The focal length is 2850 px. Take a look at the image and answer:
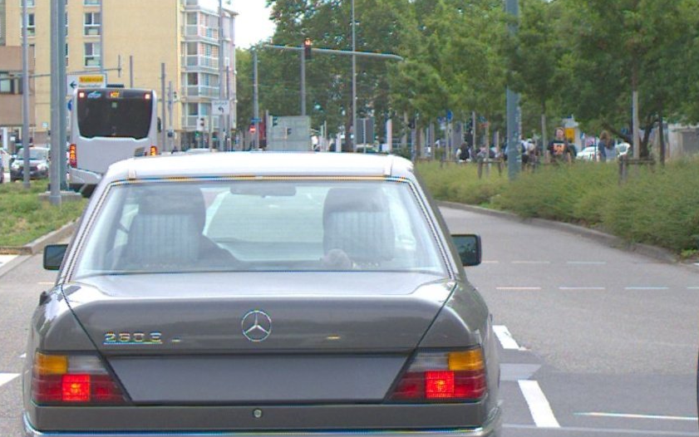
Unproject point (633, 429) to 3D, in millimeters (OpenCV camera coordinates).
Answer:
(1469, 1083, 14858)

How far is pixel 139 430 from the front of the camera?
8.89 meters

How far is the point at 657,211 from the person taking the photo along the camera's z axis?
129 feet

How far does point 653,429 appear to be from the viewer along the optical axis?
48.7 feet

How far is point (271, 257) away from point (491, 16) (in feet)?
214

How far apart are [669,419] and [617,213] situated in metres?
32.1

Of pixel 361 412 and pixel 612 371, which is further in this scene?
pixel 612 371

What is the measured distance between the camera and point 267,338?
29.2ft

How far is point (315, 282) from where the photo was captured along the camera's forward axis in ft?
35.4

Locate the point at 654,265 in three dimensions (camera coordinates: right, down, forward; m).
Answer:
(3.65, 0.56, 34.33)

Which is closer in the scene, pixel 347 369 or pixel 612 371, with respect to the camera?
pixel 347 369

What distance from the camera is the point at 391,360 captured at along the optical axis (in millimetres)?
8868

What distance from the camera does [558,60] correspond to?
59.8 metres

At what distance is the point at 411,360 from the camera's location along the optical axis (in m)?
8.88

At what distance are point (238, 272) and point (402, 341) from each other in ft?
7.07

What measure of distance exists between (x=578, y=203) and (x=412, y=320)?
41863mm

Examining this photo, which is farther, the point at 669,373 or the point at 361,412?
the point at 669,373

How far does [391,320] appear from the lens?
8.88 m

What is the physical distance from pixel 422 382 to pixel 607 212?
39.8 meters

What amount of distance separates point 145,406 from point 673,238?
30587 mm

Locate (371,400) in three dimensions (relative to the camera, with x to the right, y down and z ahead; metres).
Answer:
(0.07, 0.56, 8.94)
